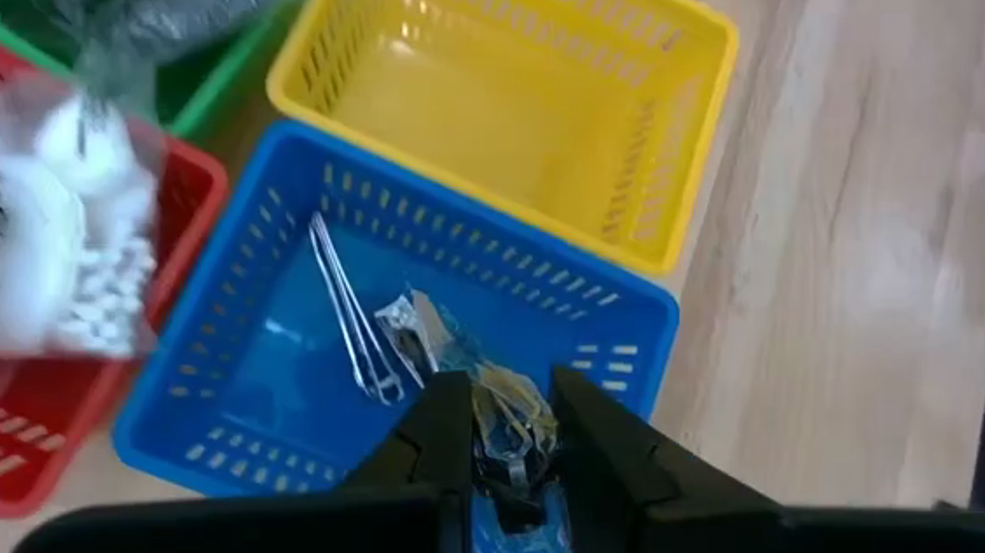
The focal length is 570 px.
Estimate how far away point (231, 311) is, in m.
0.190
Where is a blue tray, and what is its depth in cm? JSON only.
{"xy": [248, 421], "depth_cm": 21.3}
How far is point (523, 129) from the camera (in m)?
0.257
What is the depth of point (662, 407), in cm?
25.3
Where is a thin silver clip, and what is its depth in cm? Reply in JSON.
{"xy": [383, 388], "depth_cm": 22.5}
